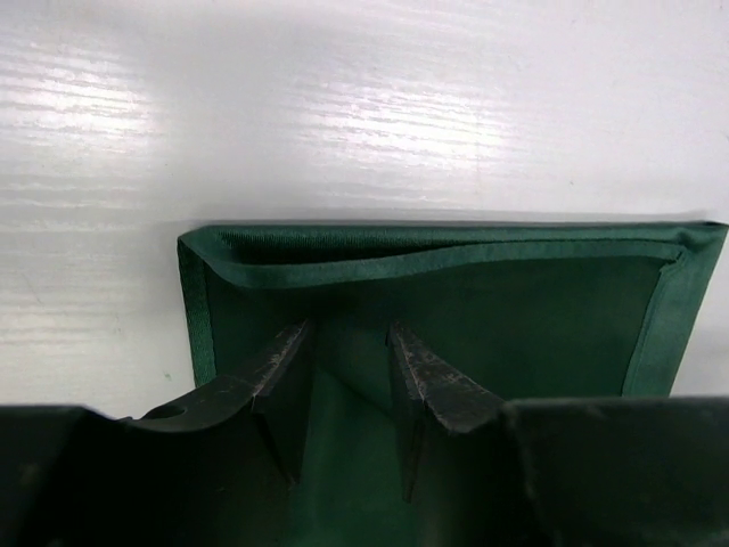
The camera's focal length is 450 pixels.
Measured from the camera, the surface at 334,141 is 15.7 centimetres away.
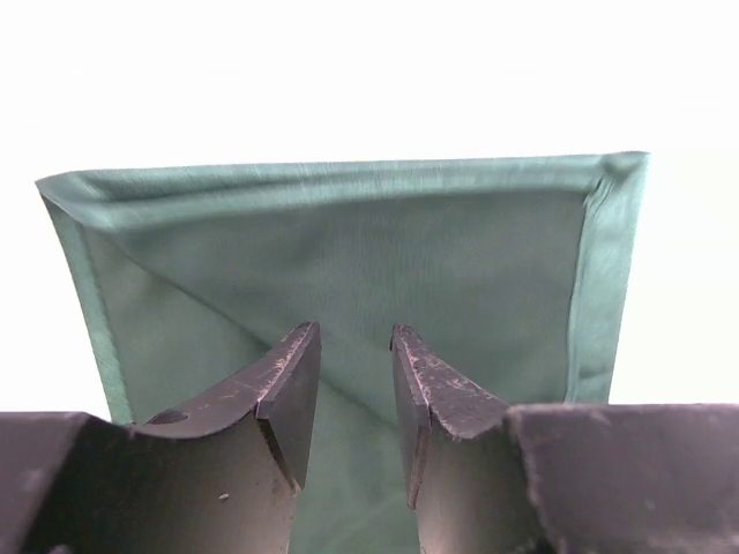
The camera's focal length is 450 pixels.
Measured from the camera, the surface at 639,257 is 25.4 centimetres away.
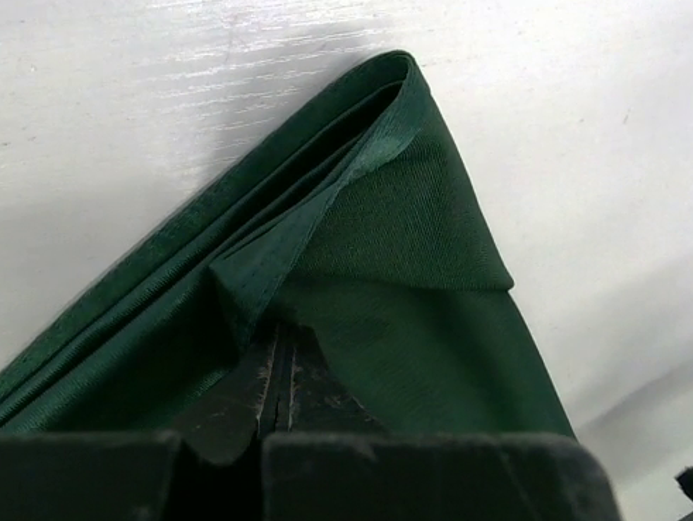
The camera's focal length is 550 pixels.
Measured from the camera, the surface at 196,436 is 7.3 centimetres away.
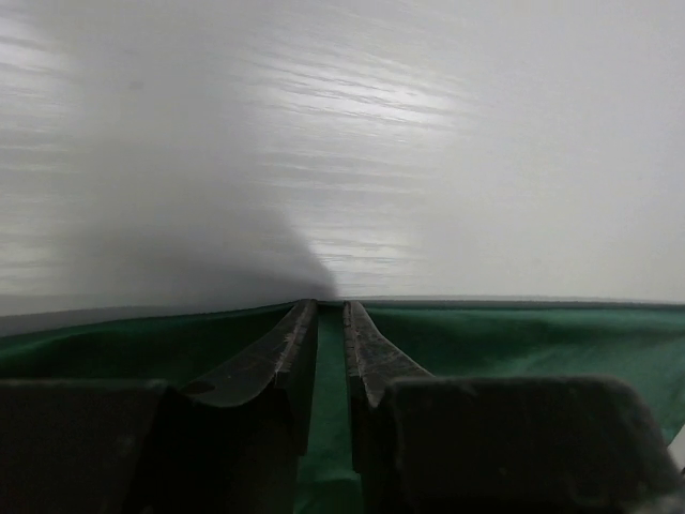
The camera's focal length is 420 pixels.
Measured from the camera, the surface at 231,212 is 12.4 centimetres away.
